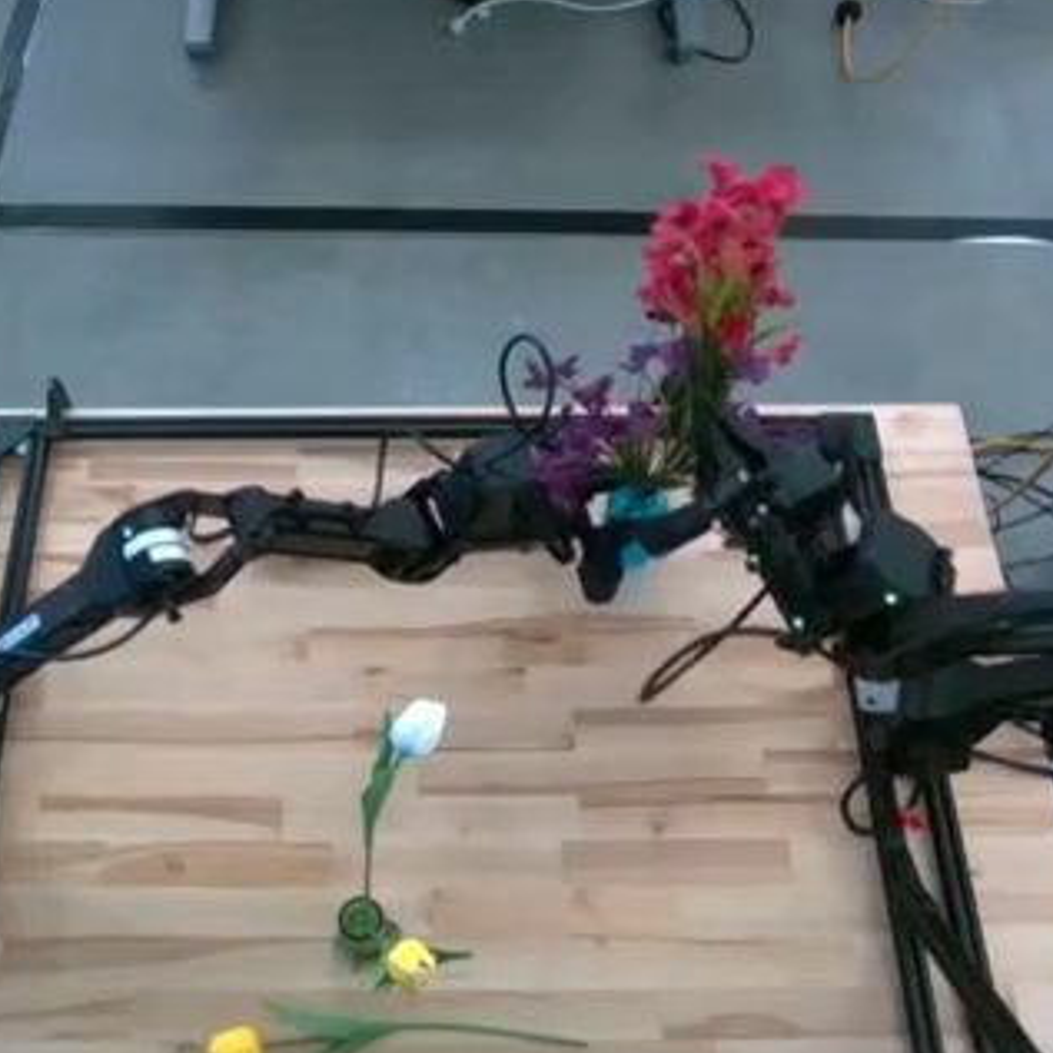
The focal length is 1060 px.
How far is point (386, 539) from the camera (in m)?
0.938
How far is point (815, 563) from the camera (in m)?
0.799
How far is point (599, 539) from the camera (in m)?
0.978
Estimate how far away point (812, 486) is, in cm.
74.8
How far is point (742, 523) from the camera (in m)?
0.824
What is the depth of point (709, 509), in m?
0.790
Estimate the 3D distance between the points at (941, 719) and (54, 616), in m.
0.739
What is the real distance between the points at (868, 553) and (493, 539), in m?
0.349
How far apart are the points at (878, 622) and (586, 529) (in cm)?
29.5
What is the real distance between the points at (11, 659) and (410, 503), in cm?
37.3
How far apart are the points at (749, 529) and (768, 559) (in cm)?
2.7
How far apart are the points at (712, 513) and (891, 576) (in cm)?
13.1
